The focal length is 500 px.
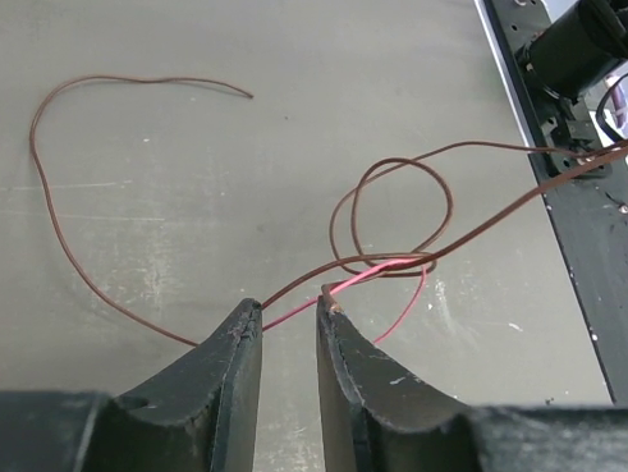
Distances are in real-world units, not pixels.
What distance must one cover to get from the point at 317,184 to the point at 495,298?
0.144 meters

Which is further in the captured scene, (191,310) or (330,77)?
(330,77)

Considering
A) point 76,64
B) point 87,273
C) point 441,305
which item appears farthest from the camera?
point 441,305

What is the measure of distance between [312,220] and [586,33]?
27.3cm

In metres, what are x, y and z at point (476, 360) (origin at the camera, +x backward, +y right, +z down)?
(-0.316, 0.101, 0.078)

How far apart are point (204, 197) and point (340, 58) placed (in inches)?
6.43

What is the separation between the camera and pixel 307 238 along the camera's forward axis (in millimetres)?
299

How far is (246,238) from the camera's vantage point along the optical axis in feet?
0.924

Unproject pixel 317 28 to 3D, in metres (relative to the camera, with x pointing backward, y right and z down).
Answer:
(-0.373, 0.003, -0.154)

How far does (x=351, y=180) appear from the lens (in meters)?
0.330

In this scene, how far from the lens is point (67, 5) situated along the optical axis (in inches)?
11.47

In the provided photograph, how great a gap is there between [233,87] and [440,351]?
210 millimetres

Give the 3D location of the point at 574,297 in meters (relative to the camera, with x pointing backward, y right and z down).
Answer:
(-0.375, 0.191, 0.045)

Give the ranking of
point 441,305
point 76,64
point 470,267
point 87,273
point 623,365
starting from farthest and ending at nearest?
point 623,365 → point 470,267 → point 441,305 → point 76,64 → point 87,273

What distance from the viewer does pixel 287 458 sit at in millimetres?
244

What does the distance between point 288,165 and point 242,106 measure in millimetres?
48

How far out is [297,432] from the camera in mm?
251

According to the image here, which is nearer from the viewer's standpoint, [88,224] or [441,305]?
[88,224]

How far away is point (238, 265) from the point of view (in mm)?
273

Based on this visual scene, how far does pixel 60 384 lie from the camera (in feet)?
0.704

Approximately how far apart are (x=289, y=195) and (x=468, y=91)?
203 millimetres

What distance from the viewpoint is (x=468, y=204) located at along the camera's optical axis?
36.7 centimetres
